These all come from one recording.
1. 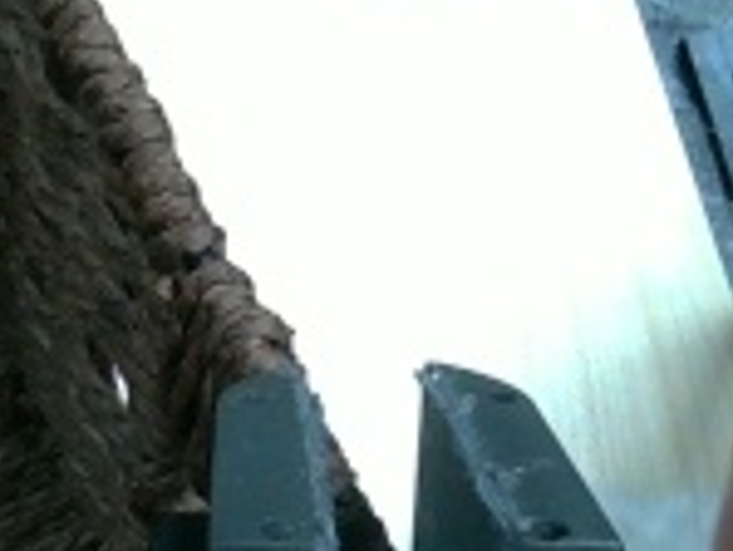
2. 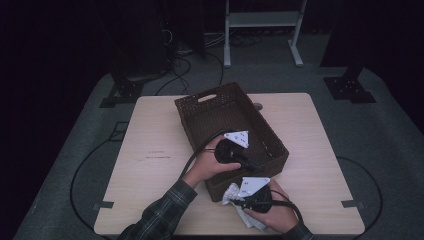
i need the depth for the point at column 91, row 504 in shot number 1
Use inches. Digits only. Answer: 8.1
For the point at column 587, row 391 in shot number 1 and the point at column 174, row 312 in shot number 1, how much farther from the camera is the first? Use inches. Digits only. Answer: 5.9
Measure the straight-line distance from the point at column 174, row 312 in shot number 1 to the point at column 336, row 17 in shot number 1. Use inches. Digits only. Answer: 9.6
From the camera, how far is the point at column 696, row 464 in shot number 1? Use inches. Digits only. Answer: 10.7
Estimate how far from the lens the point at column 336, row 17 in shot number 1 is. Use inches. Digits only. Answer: 13.9
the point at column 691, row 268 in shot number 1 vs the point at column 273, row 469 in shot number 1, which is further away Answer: point at column 691, row 268 in shot number 1
